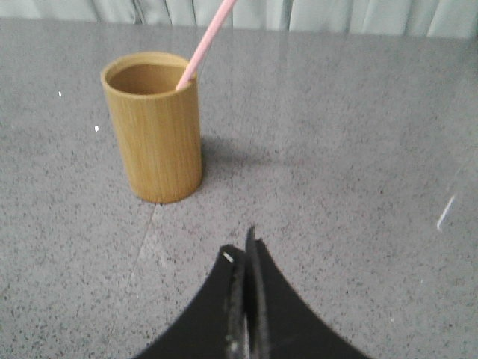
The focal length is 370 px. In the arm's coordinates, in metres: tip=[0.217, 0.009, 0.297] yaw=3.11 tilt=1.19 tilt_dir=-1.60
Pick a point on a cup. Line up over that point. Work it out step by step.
Cup: pixel (154, 117)
Spot straight below the gripper: below the image
Offset right in the image ≈ -0.072 m
Offset up in the image ≈ 0.196 m
Image right, in the arm's axes = (cos(yaw), sin(yaw)) = (cos(3.11), sin(3.11)) = (-1.000, 0.032)
Image up, in the arm's axes = (-sin(yaw), cos(yaw)) = (-0.032, -1.000)
Move = offset right × image right + offset up × image up = -0.072 × (-1.000, 0.032) + 0.196 × (-0.032, -1.000) = (0.066, -0.198) m
New position = tip + move = (0.217, 0.009) + (0.066, -0.198) = (0.283, -0.189) m
Distance to move = √(0.066² + (-0.198)²) = 0.209 m
Lined up to begin with (within 0.02 m)? 0.209 ≥ 0.02, so no
